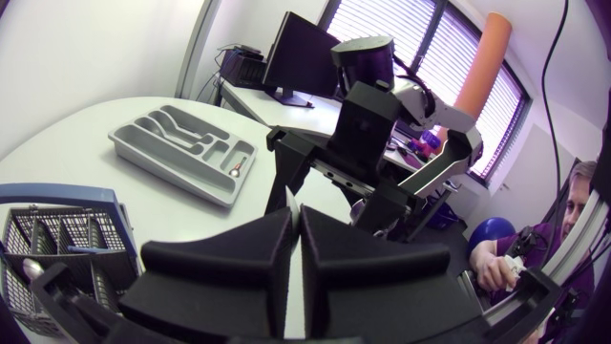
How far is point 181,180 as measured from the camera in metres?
0.40

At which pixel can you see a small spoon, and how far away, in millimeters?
[235, 169], 566 millimeters

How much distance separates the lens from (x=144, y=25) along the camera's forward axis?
60.7 cm

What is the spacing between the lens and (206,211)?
0.42 metres

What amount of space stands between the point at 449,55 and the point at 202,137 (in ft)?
9.00

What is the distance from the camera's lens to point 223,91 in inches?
52.39

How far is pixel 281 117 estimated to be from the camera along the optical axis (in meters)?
1.12

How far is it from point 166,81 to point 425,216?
2.20m

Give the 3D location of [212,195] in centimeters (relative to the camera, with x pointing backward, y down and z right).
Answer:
(-41.6, 8.1, -17.2)

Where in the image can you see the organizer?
(181, 148)

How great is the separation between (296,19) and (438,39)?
1.95m

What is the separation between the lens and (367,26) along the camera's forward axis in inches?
75.51

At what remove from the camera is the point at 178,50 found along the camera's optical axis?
0.96 metres

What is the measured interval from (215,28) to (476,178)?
3718 millimetres

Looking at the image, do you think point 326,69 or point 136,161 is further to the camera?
point 326,69

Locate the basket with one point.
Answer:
(48, 243)

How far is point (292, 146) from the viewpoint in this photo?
0.19 m

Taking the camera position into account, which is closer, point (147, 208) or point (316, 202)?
point (147, 208)

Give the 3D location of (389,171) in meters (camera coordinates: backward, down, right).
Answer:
(-1.933, 0.148, 0.884)

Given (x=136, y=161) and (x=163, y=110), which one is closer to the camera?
(x=136, y=161)
